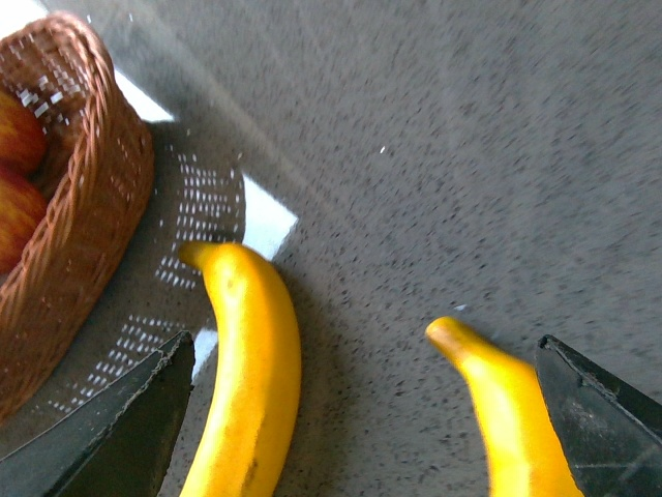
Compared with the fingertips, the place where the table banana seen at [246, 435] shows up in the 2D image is lower.
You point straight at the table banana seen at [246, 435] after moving 45 millimetres to the left and 91 millimetres down.
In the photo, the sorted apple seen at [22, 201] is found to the left of the gripper.
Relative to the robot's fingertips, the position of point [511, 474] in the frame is lower.
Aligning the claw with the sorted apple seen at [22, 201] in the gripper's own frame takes 209 millimetres to the left and 34 millimetres down.
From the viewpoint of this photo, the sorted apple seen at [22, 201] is 265 millimetres away.
